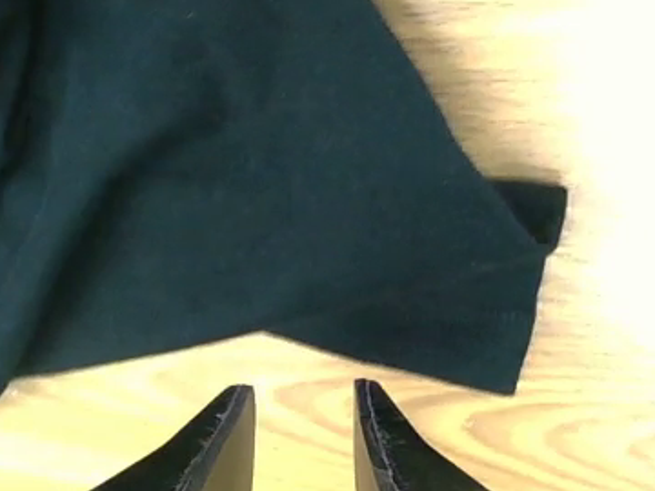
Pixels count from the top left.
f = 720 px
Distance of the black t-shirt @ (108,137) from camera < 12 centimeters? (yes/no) no
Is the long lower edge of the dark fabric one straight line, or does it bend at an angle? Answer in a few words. It bends at an angle
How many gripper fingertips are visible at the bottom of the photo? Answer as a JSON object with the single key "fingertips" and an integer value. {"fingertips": 2}
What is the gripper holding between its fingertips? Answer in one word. Nothing
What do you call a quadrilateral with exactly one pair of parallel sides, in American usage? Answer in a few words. A trapezoid
